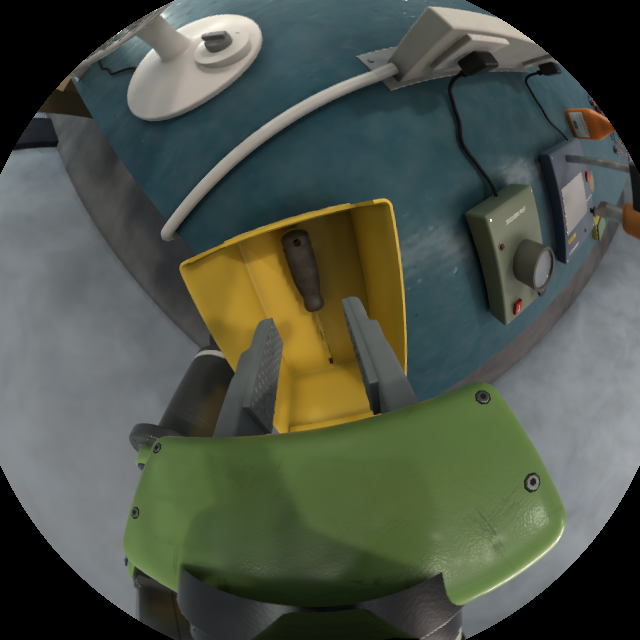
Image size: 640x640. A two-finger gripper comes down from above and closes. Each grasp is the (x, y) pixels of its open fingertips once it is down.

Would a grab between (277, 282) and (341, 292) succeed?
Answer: No

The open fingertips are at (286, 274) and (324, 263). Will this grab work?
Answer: Yes

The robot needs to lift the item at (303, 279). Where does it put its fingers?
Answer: [[284, 274], [326, 262]]

